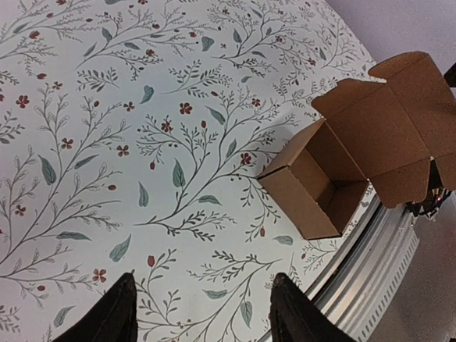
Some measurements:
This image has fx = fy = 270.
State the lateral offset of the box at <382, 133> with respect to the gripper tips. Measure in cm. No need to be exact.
Best guess: 20 cm right.

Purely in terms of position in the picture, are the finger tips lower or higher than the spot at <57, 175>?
In the picture, the finger tips appear lower than the spot at <57, 175>.

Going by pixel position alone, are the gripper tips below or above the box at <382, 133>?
The gripper tips appear below the box at <382, 133> in the 2D image.

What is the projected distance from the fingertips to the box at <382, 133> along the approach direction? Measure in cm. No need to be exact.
18 cm in the pointing direction.

